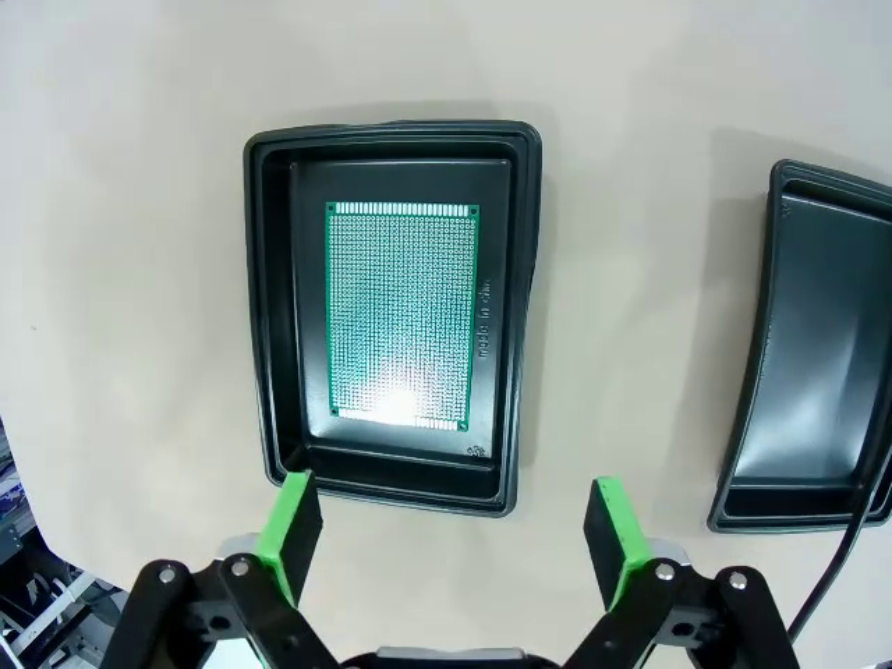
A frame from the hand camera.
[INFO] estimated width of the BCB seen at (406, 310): 7.9 centimetres
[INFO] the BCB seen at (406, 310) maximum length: 11.9 centimetres
